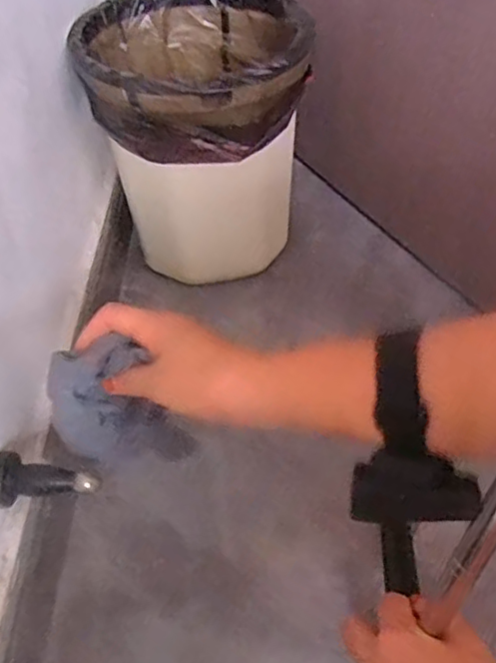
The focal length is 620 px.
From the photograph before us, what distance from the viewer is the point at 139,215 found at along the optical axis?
769 millimetres

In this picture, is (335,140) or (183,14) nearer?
(183,14)

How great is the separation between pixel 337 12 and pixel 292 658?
0.794m

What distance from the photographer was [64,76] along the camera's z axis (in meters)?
0.678

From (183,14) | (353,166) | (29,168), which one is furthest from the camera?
(353,166)

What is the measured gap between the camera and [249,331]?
0.745 meters

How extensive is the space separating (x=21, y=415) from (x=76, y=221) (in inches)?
10.22

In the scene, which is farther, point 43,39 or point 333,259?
point 333,259

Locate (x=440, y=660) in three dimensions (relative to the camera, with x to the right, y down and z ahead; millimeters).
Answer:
(106, 182, 343)

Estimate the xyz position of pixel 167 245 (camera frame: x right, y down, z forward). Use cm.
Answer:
(-10.0, -10.7, 77.3)

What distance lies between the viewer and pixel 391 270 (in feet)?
2.800

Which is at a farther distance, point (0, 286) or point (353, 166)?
point (353, 166)

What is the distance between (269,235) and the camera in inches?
32.10

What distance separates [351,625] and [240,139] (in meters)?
0.469

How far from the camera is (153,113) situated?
2.012 ft

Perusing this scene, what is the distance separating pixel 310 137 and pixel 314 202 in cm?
13.4

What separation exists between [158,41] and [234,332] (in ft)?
1.272

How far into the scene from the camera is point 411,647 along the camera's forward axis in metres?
0.350

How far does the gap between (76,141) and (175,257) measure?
17.7 centimetres

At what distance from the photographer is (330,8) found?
86.3 cm

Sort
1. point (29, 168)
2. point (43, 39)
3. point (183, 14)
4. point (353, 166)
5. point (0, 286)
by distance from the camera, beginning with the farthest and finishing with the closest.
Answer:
1. point (353, 166)
2. point (183, 14)
3. point (43, 39)
4. point (29, 168)
5. point (0, 286)

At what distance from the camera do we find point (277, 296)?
79.0 cm

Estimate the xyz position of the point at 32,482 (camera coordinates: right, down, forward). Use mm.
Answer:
(-164, 115, 474)
